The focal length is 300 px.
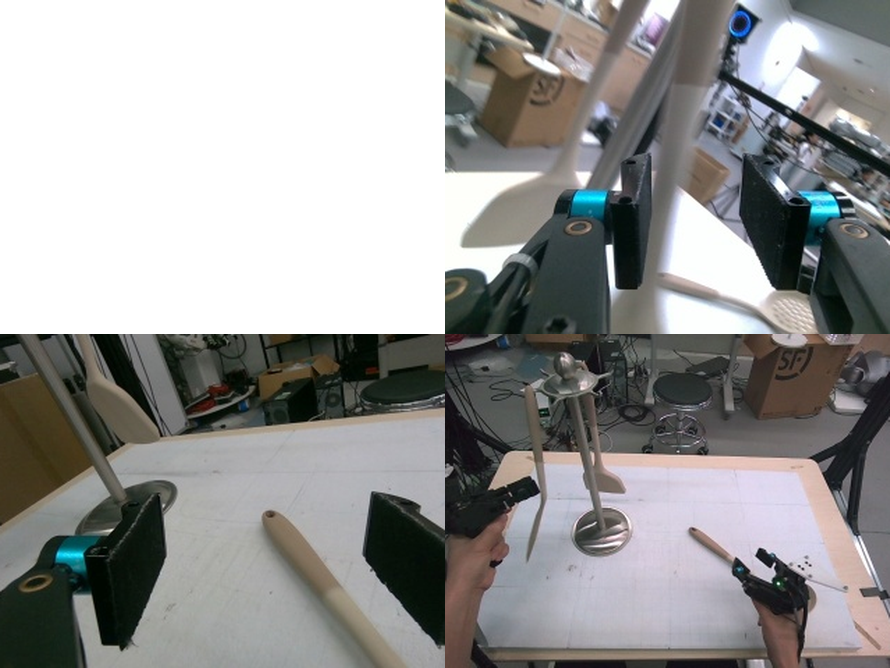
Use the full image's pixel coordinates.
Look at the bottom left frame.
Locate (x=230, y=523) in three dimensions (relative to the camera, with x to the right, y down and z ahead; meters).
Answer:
(0.008, 0.024, 0.318)

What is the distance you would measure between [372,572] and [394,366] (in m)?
1.894

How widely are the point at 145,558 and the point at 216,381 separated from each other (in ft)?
11.871

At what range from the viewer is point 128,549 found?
0.077 meters

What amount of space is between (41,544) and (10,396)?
1796 millimetres

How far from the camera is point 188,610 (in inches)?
9.37

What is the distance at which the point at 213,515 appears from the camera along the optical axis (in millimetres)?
342

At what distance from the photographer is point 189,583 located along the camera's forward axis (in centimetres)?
26.3

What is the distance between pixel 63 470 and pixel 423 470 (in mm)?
2142

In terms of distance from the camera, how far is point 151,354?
2.466m

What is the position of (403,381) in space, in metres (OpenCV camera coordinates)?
(0.680, -0.446, 1.099)

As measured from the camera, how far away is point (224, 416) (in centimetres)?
318.9

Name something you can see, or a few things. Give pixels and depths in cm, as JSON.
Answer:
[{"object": "wooden handle", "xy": [317, 578], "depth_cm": 20.2}]

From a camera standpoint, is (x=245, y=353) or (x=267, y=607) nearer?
(x=267, y=607)

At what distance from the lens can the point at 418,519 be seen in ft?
0.256

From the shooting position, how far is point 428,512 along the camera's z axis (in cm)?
24.0

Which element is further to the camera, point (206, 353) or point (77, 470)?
point (206, 353)

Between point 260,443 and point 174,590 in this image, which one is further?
point 260,443
